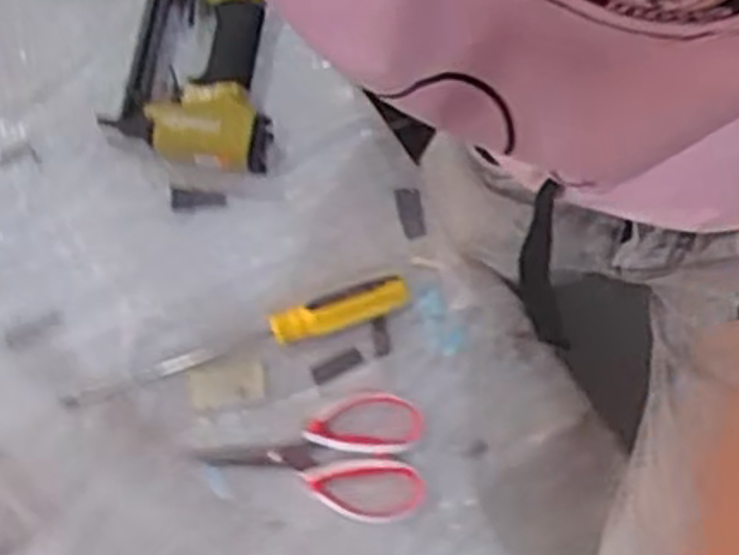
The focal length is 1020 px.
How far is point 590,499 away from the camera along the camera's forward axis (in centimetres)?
80.8

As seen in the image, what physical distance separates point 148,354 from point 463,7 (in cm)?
58.2

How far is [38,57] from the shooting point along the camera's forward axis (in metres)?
0.86

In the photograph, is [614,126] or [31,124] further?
[31,124]

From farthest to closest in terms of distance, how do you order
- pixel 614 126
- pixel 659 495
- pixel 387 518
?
pixel 387 518 > pixel 659 495 > pixel 614 126

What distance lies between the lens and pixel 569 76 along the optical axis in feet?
0.98

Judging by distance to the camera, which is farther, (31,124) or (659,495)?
(31,124)

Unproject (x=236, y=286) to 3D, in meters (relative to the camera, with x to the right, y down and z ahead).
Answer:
(-0.109, 0.007, 0.829)

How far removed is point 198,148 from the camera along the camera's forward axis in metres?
0.83

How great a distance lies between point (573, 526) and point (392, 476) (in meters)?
0.14

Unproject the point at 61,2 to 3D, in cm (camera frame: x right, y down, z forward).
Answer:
(-26.8, -23.9, 87.0)

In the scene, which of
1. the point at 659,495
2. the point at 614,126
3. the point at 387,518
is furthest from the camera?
the point at 387,518

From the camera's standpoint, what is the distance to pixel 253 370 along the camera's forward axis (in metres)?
0.81

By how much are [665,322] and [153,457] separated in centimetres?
40.3

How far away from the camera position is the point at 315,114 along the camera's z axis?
878 millimetres

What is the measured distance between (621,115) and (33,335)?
2.031 ft

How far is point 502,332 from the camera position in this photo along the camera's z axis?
837 mm

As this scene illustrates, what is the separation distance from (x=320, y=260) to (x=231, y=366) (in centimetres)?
11.6

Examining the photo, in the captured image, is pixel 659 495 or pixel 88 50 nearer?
pixel 659 495

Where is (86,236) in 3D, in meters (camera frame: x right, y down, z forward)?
(-0.235, -0.034, 0.832)

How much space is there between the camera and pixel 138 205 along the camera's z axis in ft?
2.75

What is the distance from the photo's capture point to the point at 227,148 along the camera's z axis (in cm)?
83.1

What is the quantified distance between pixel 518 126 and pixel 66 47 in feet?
2.10
